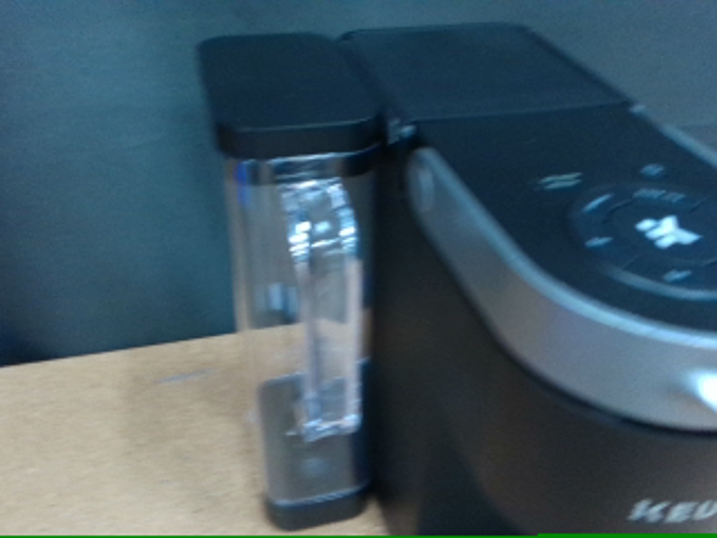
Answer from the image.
Q1. Find the depth of the spot at column 361, row 218.
a. 33.8 centimetres
b. 15.9 centimetres
A1. a

Q2. Which object, the spot at column 14, row 444 or the spot at column 368, row 355, has more distance to the camera?
a. the spot at column 14, row 444
b. the spot at column 368, row 355
A2. a

Q3. Please give distance of the spot at column 606, row 353 from the spot at column 637, row 270.
a. 5.0 centimetres
b. 3.2 centimetres
A3. b

Q4. Is the camera closer to the spot at column 637, row 270 than to the spot at column 133, row 270?
a. No
b. Yes
A4. b

Q5. How far back from the lens is the spot at column 606, row 353?
a. 38.6 centimetres
b. 10.3 centimetres
c. 19.9 centimetres
d. 5.3 centimetres
A5. c

Q6. What is the depth value of the spot at column 305, row 151?
a. 72.9 centimetres
b. 19.6 centimetres
c. 47.0 centimetres
d. 30.3 centimetres
A6. d

